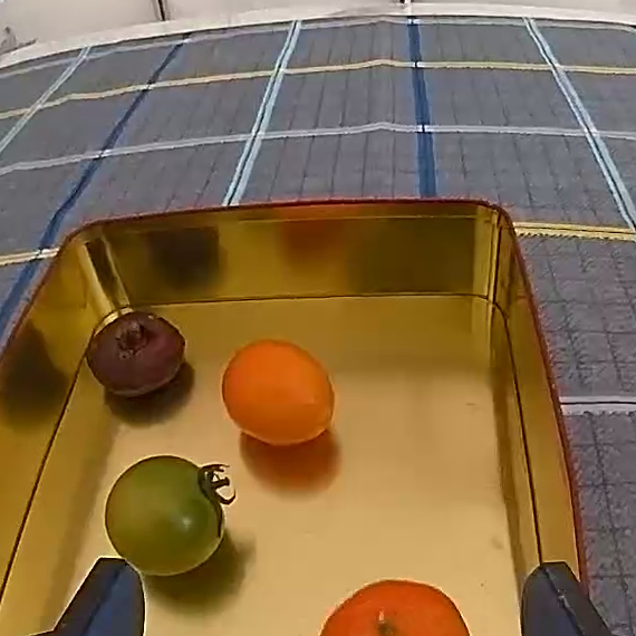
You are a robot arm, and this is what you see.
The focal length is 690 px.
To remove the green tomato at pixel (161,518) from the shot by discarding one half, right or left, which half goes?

left

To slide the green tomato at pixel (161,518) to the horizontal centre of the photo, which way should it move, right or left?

right

